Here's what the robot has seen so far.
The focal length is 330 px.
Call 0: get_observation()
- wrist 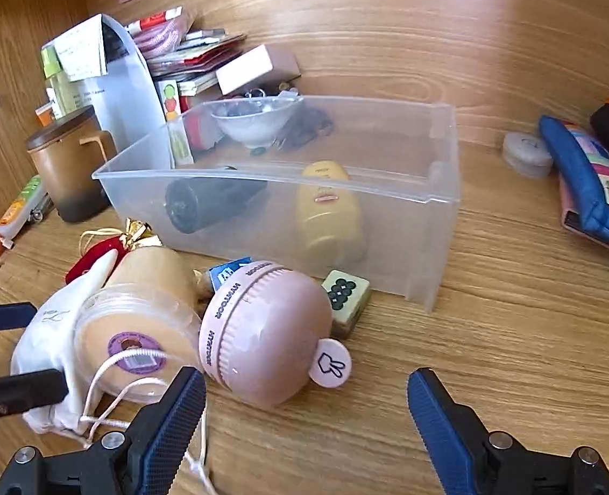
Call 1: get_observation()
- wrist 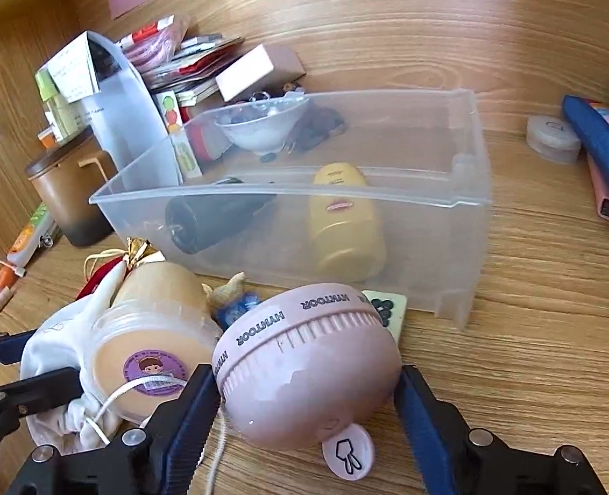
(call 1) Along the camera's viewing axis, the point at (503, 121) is 12.2 inches out.
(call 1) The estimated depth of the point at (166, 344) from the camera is 4.6 inches.
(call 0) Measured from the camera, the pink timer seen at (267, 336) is 4.6 inches away.
